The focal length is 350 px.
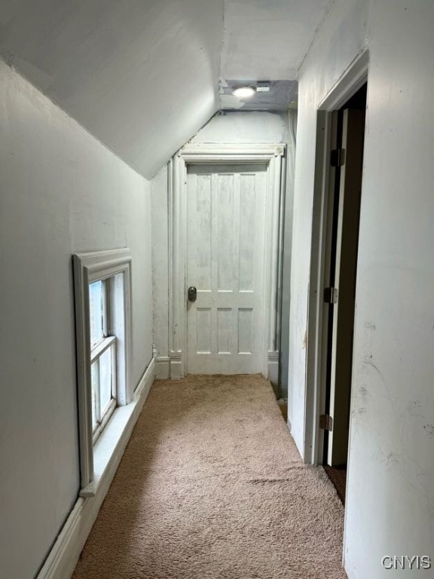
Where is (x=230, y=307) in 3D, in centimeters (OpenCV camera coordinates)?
(13, 18, 337)

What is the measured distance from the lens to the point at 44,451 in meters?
1.17

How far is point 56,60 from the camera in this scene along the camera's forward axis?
1085 millimetres

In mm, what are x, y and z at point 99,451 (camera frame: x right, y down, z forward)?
(-607, 837, 1823)

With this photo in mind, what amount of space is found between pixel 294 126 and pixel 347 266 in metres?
1.76

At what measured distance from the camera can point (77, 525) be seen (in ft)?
4.50

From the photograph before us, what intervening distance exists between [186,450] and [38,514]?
116 cm

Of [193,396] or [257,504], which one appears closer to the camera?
[257,504]

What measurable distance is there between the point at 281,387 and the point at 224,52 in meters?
2.70

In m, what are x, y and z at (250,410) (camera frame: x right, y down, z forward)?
(0.26, 0.94, 2.73)

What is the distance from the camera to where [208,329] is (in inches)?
134

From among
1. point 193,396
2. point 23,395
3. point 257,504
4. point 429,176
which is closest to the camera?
point 429,176

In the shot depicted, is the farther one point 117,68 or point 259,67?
point 259,67

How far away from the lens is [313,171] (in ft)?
6.22

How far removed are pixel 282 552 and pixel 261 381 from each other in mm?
1835

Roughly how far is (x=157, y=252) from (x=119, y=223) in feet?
3.66

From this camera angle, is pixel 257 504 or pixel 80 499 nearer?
pixel 80 499

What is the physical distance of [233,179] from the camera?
3.23 metres

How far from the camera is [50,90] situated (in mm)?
1159

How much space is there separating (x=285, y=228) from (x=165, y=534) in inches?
95.5

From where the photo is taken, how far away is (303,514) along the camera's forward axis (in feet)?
5.46

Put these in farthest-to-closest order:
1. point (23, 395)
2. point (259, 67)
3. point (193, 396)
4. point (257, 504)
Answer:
point (193, 396) > point (259, 67) > point (257, 504) > point (23, 395)

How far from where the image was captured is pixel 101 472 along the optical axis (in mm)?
1650
